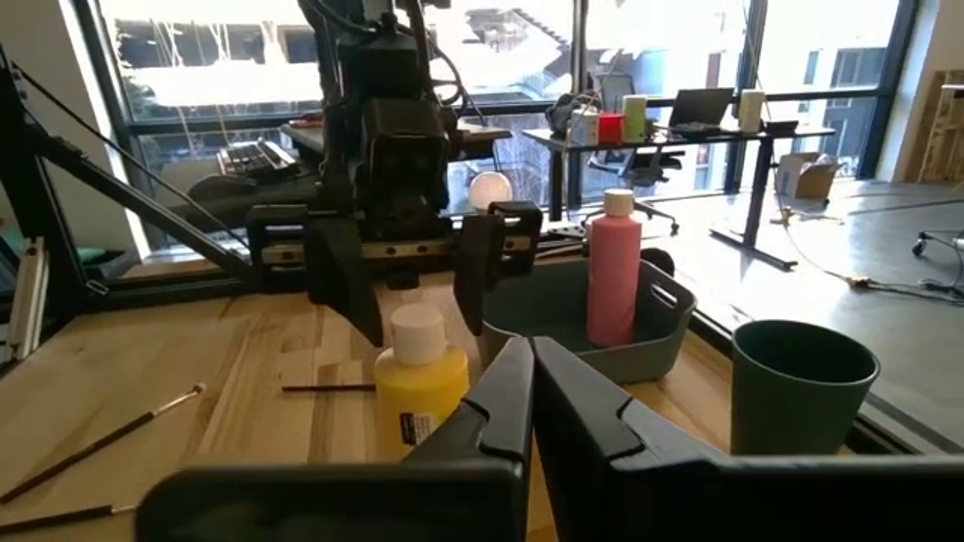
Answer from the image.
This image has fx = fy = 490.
With only the camera's flash as light, would the pink bottle at column 618, row 231 receive more flash light than the yellow bottle at column 424, row 366?
no
After turning the image 90 degrees clockwise, is the pink bottle at column 618, row 231 below or above the yellow bottle at column 424, row 366?
below
From the camera's view, does putting your hand on the right side of the pink bottle at column 618, row 231 and pushing move the pink bottle at column 618, row 231 toward the yellow bottle at column 424, row 366?
yes
